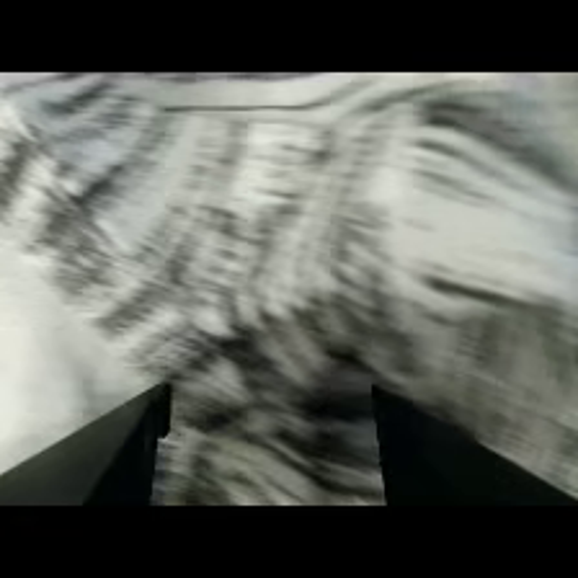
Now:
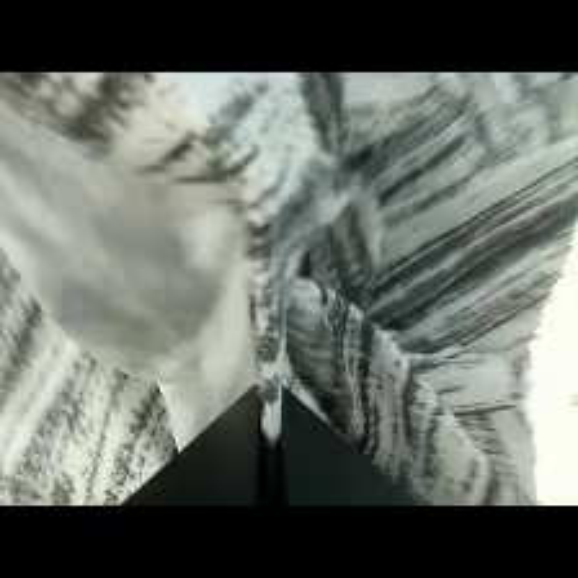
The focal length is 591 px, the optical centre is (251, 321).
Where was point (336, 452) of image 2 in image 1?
on the gripper
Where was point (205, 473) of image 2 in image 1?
on the gripper
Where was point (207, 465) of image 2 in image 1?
on the gripper
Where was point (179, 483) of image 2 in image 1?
on the gripper
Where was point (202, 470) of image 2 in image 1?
on the gripper
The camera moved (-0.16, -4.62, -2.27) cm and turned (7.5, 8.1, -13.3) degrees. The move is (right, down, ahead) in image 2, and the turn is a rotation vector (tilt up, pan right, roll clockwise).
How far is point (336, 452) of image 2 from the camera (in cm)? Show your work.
In image 1: it moves with the camera, so can't triangulate
Depth by eye ≈ 12.1 cm
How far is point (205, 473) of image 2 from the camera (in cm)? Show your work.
In image 1: it moves with the camera, so can't triangulate
Depth by eye ≈ 11.1 cm
